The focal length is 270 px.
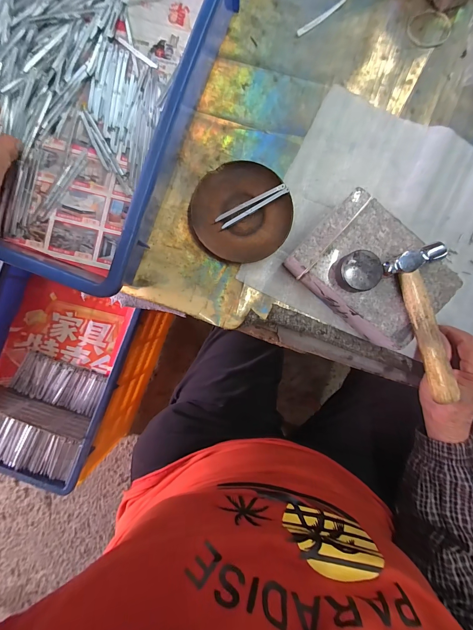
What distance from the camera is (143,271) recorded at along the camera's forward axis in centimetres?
32.9

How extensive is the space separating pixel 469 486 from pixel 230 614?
0.869 feet

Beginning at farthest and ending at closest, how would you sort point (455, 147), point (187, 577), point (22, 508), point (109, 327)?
point (22, 508)
point (109, 327)
point (455, 147)
point (187, 577)

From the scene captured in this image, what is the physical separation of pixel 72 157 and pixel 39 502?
3.510 ft

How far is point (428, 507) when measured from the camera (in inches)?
11.57

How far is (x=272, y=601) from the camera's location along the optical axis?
18.1 cm

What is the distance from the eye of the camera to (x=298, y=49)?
0.325 meters

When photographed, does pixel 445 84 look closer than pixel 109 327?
Yes

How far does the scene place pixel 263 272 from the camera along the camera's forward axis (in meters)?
0.327

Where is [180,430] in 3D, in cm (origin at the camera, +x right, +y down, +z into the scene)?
(-7.4, 15.3, 36.2)

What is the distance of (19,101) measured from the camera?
0.299 meters

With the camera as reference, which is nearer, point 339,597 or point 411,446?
point 339,597

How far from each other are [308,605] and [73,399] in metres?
0.578

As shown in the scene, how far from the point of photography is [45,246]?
326 millimetres

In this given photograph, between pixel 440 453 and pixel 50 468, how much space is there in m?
0.663

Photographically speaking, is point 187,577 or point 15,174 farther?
point 15,174

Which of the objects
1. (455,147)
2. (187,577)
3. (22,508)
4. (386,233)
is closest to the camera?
(187,577)

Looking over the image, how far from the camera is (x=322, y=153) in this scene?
322 mm

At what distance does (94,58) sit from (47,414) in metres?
0.600

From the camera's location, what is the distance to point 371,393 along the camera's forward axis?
421 millimetres

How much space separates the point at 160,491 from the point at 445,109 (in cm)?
59.2

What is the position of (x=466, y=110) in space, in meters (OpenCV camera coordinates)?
(0.288, -0.256, 0.325)

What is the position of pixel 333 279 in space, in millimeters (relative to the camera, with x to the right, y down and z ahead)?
(98, -36, 266)
